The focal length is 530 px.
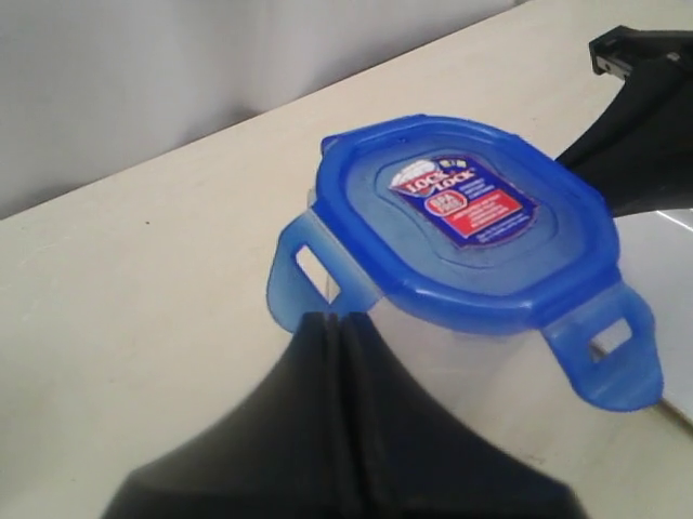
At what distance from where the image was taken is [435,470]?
0.199 ft

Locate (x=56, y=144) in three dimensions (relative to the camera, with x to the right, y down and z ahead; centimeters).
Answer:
(-19.2, -6.1, 36.0)

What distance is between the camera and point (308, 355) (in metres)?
0.097

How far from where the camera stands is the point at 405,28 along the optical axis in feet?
1.852

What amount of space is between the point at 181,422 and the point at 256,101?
0.286 metres

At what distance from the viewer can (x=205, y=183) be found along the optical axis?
1.335 ft

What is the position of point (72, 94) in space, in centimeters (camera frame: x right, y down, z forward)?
(-17.4, -9.0, 34.5)

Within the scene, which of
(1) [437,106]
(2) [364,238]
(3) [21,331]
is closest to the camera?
(2) [364,238]

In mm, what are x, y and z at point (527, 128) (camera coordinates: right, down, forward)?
(175, -103, 512)

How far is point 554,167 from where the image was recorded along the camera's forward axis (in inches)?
6.75

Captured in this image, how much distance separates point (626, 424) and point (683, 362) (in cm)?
6.8

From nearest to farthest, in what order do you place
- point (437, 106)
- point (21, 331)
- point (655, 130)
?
point (655, 130)
point (21, 331)
point (437, 106)

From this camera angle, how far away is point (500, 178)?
16.5 centimetres

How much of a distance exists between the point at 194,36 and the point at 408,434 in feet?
1.225

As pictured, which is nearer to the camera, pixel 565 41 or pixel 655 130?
pixel 655 130

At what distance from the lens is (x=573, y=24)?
70.2 centimetres

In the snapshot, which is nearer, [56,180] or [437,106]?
[56,180]

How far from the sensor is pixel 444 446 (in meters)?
0.067

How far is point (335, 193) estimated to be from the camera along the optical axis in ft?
0.490

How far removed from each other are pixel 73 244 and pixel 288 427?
1.079ft

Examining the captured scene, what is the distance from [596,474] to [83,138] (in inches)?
14.85

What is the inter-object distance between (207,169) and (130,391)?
0.189m
